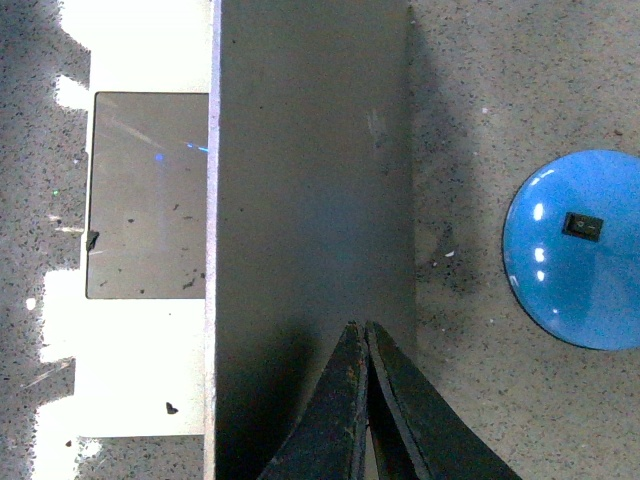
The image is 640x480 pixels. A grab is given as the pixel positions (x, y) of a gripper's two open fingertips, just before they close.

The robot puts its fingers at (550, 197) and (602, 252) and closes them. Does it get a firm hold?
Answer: Yes

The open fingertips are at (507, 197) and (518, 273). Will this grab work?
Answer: No

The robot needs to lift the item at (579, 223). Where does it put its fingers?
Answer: [[566, 254], [581, 201]]

